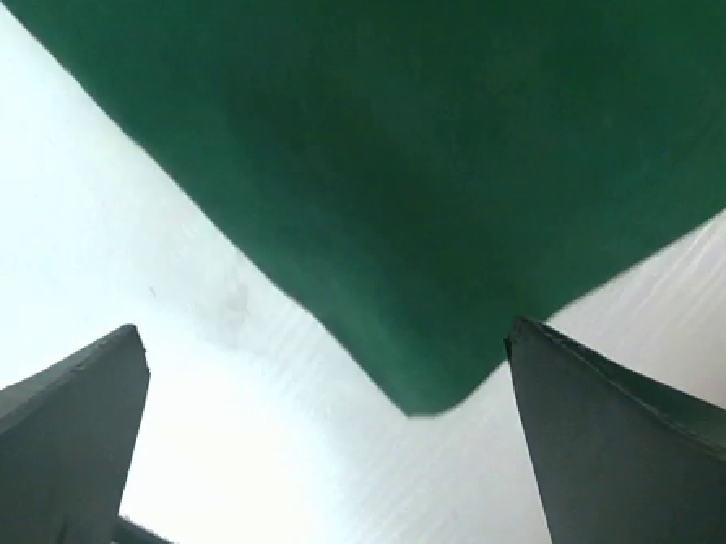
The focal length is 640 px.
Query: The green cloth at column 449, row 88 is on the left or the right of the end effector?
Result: Right.
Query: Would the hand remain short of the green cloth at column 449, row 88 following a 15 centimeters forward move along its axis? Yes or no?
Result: No.
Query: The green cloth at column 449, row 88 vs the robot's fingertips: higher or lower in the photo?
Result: Higher.
